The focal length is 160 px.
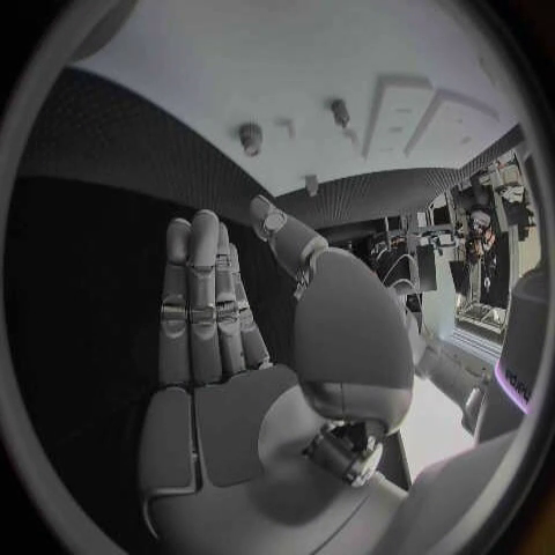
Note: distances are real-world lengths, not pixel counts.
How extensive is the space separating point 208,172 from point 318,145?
5.85 inches

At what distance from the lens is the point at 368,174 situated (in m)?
0.226

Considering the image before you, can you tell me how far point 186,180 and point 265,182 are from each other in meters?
0.123

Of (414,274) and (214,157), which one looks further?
(414,274)

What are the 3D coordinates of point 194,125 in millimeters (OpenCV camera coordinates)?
(-71, -111, 107)

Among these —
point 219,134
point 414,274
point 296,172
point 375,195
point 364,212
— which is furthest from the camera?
point 414,274

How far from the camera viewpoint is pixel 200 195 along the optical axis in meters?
0.250

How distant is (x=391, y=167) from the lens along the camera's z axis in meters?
0.191

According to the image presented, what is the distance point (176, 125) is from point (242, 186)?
0.503 ft

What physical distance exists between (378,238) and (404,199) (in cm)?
120.0

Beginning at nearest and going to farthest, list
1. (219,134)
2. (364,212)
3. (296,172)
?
1. (219,134)
2. (296,172)
3. (364,212)

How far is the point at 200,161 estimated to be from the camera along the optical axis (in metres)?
0.162

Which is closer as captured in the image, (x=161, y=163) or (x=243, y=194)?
(x=161, y=163)

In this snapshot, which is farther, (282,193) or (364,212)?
(364,212)

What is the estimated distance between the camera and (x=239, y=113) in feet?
0.355

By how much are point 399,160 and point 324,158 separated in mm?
125

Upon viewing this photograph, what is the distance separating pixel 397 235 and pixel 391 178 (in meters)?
1.064

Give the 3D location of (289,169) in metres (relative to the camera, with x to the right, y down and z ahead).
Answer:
(0.024, -0.128, 0.211)

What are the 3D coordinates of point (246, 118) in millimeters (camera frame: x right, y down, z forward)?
(-24, -116, 114)

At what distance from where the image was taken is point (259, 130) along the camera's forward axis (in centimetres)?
12.7

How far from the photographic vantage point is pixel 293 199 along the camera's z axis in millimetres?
335

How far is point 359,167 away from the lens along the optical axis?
206 millimetres

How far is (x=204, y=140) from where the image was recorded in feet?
0.425
